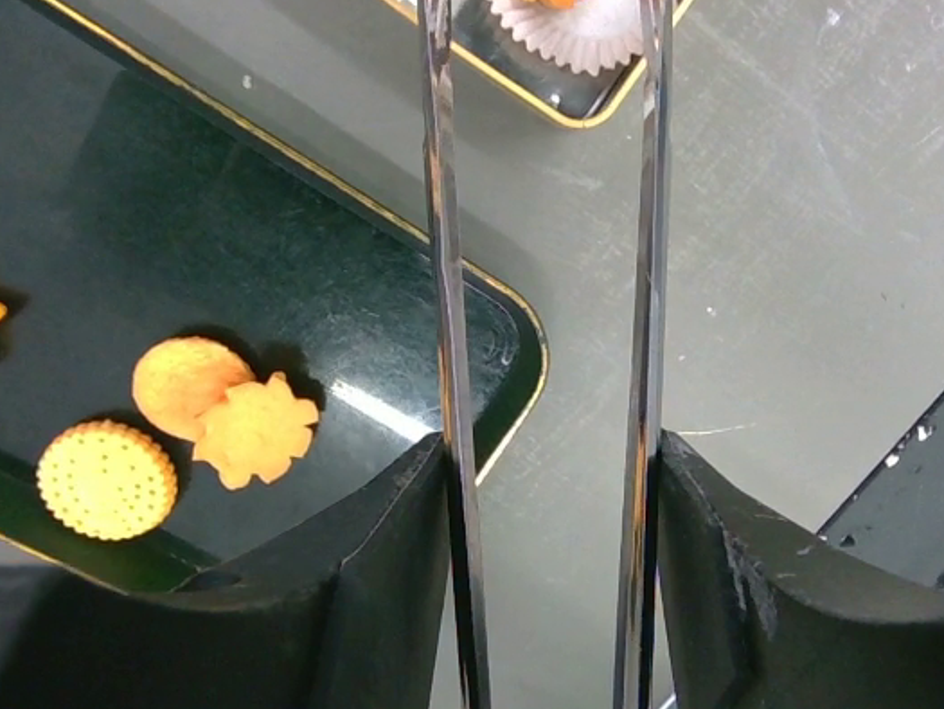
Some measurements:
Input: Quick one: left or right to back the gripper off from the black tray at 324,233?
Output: Right
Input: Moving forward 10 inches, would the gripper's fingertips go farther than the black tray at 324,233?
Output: Yes
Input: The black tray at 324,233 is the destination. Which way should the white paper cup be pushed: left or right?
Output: Left
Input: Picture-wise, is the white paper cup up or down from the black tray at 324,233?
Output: Up
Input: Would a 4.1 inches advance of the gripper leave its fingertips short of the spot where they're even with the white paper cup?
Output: Yes
